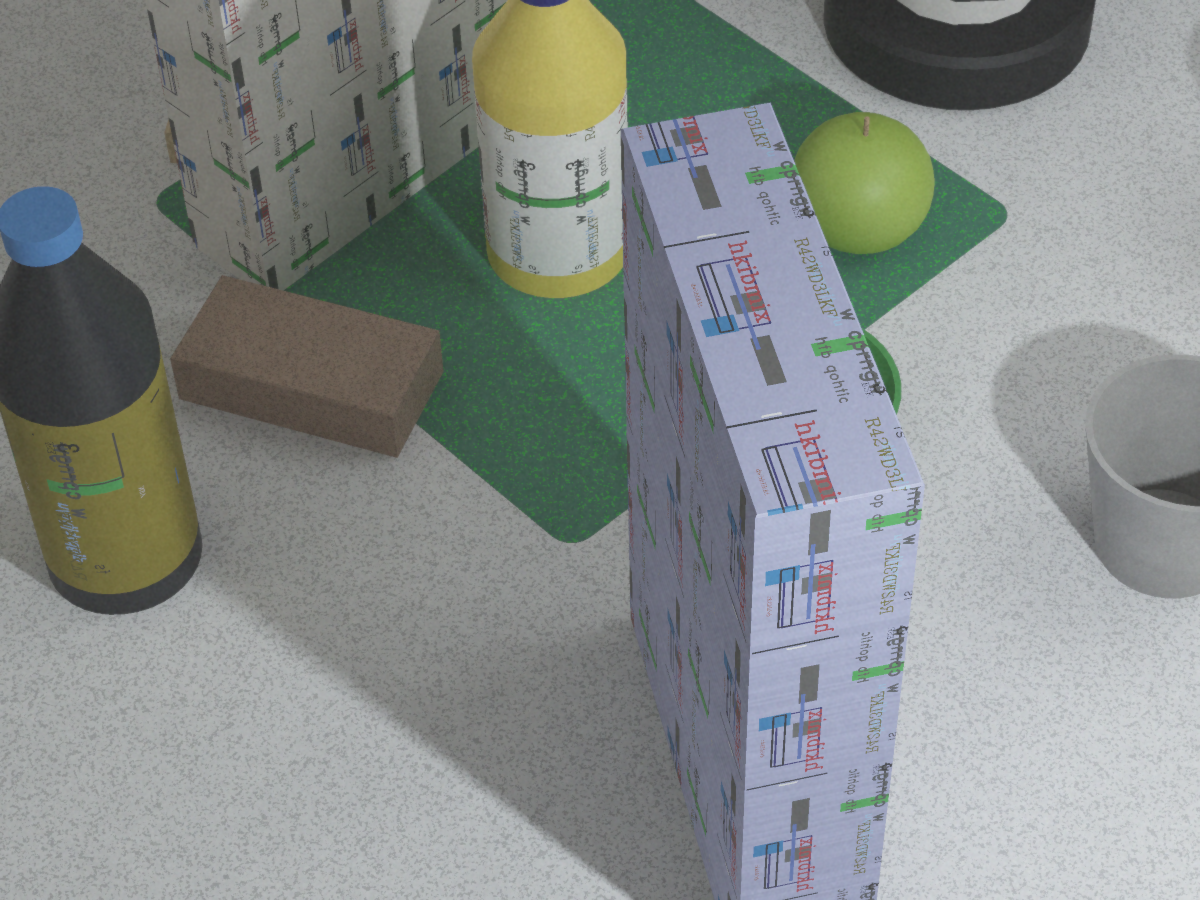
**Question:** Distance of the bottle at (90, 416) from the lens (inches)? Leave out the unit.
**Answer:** 40.8

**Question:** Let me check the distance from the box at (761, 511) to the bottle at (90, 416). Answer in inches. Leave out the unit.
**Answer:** 13.6

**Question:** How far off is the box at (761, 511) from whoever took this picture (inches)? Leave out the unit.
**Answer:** 31.5

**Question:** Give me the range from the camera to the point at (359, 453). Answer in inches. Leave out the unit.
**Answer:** 46.9

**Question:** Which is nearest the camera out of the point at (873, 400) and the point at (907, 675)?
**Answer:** point at (873, 400)

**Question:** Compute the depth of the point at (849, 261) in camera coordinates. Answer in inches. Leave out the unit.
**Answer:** 49.6

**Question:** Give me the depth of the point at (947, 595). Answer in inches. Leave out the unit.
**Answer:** 44.6

